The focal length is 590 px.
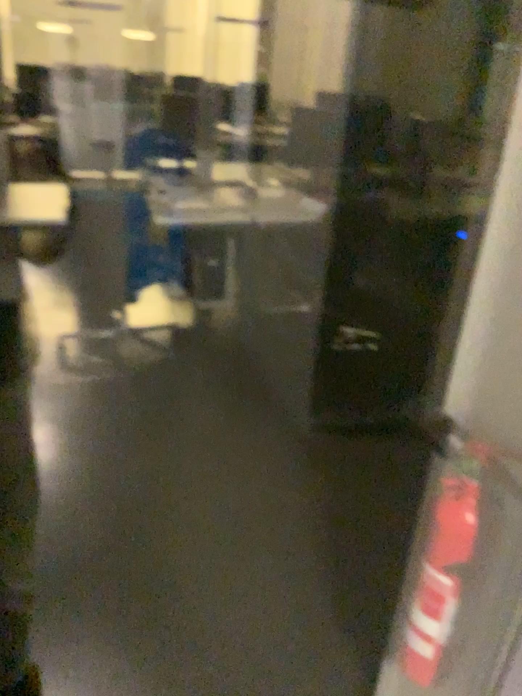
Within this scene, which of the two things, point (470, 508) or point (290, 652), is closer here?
point (470, 508)

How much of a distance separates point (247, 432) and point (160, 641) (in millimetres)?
1117

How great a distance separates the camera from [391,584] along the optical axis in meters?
1.88

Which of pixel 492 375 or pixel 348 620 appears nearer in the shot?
pixel 492 375

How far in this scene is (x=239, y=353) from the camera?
3.38 m

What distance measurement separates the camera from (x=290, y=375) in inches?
126

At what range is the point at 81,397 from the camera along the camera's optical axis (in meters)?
2.78

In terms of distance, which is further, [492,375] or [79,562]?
[79,562]

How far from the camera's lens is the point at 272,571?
1894 millimetres

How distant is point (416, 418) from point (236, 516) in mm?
1108

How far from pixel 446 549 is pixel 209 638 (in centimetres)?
96

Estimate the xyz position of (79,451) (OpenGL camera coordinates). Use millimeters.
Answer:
(-733, -449, -2406)

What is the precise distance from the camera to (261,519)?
6.94 ft

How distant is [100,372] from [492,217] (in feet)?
7.85

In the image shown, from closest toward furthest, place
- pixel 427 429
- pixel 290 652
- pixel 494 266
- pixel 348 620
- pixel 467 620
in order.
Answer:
pixel 494 266 < pixel 467 620 < pixel 290 652 < pixel 348 620 < pixel 427 429

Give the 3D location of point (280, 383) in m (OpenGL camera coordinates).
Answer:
(0.10, -0.22, -3.10)

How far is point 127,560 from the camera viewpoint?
1878 millimetres

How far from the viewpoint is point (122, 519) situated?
205 cm

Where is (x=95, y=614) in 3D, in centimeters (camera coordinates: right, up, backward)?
(-47, -78, -169)

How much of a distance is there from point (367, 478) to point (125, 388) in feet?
4.02

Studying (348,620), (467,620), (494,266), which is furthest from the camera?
(348,620)

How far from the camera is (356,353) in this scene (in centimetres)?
351

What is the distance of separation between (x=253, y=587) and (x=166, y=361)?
1.57 meters
